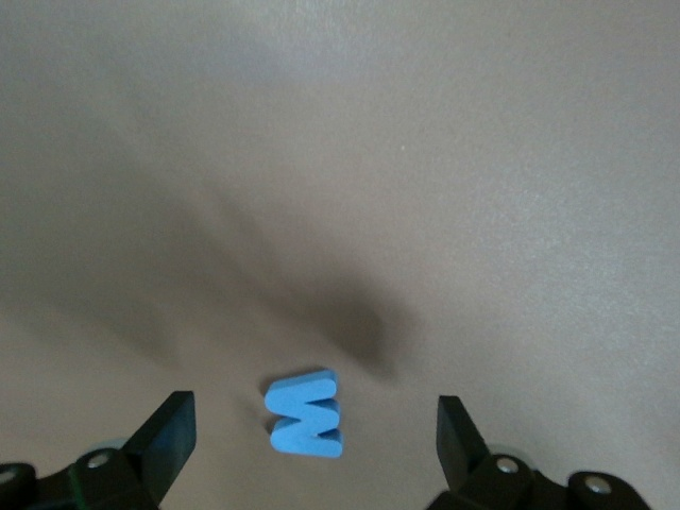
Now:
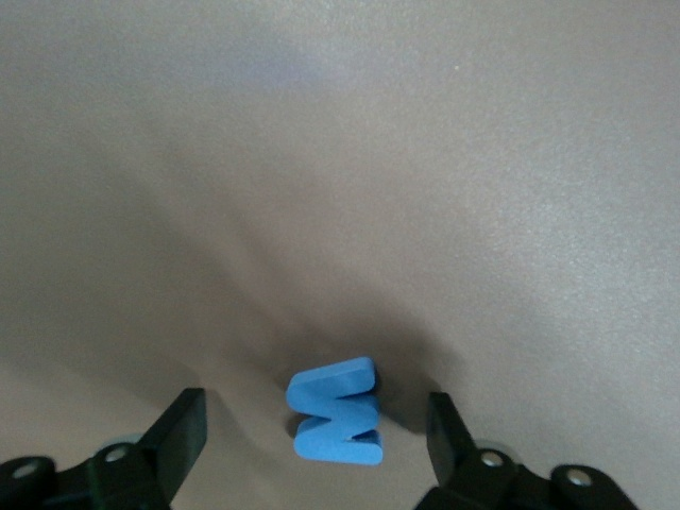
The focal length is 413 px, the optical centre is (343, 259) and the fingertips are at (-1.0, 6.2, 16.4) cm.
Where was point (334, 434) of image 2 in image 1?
[303, 432]
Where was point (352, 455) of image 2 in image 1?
[318, 449]
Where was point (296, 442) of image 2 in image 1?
[272, 438]
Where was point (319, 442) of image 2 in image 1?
[291, 438]
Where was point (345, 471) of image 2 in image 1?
[312, 461]
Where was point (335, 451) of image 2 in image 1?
[304, 445]
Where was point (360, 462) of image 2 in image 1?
[325, 455]
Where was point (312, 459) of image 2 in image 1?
[285, 452]
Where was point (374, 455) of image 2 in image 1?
[336, 450]
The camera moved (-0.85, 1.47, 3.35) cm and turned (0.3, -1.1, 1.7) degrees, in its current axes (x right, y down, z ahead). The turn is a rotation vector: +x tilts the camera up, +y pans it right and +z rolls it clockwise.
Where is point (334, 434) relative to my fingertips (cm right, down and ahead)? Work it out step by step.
Match in image 1: (303, 432)
Lens distortion: small
Corrected for the turn = (303, 432) rotated by (-0.3, 1.1, -1.7) degrees = (316, 435)
Parallax in x = 316 - 334 = -18 px
Pixels from centre = 316 - 343 = -27 px
Depth = (focal length · move right - pixels from centre · move ahead) / parallax = (413 · (-0.85) - (-27) · 3.35) / (-18) = (-351.05 - (-90.45)) / (-18) = -260.6 / (-18) = 14.5 cm
Right of the camera = (x - centre x) · depth / focal length = (334 - 343) · 14.5 / 413 = -0.3 cm
Down from the camera = (y - centre y) · depth / focal length = (434 - 259) · 14.5 / 413 = 6.1 cm
Offset = (right, down, depth) - fingertips = (-0.3, 6.1, 14.5) - (-1.0, 6.2, 16.4) = (0.7, -0.1, -1.9) cm
Would the fingertips close on that exact spot? yes
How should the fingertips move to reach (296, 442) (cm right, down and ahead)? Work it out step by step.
Match in image 1: (272, 438)
Lens distortion: small
Corrected for the turn = (272, 438) rotated by (-0.3, 1.1, -1.7) degrees = (285, 442)
Parallax in x = 285 - 296 = -11 px
Pixels from centre = 285 - 343 = -58 px
Depth = (focal length · move right - pixels from centre · move ahead) / parallax = (413 · (-0.85) - (-58) · 3.35) / (-11) = (-351.05 - (-194.3)) / (-11) = -156.75 / (-11) = 14.2 cm
Right of the camera = (x - centre x) · depth / focal length = (296 - 343) · 14.2 / 413 = -1.6 cm
Down from the camera = (y - centre y) · depth / focal length = (442 - 259) · 14.2 / 413 = 6.3 cm
Offset = (right, down, depth) - fingertips = (-1.6, 6.3, 14.2) - (-1.0, 6.2, 16.4) = (-0.6, 0.1, -2.2) cm
Would the fingertips close on that exact spot? yes
